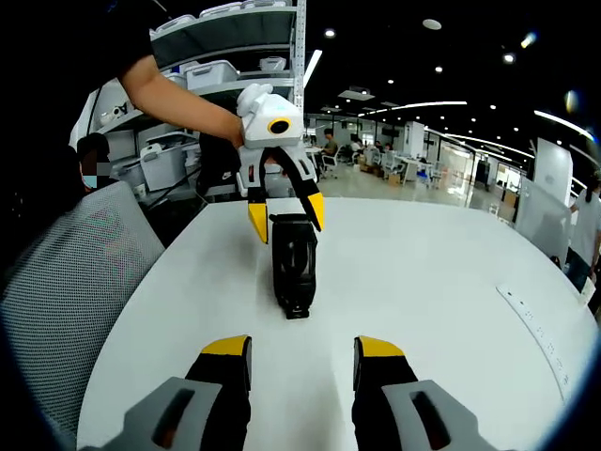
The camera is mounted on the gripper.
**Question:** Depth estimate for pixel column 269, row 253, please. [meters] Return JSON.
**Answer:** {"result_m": 0.312}

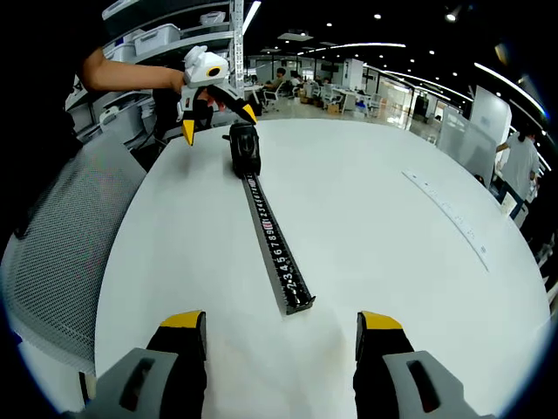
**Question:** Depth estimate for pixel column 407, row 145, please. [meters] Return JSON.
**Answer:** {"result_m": 0.516}

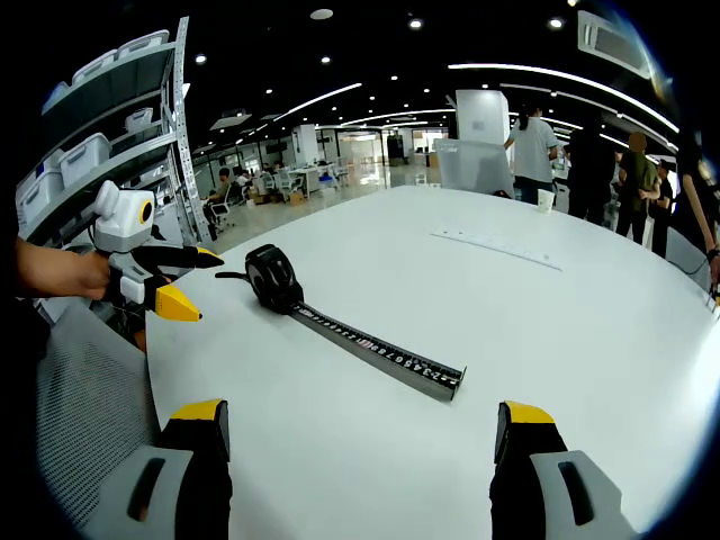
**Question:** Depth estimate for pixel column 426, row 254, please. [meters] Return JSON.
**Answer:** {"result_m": 0.404}

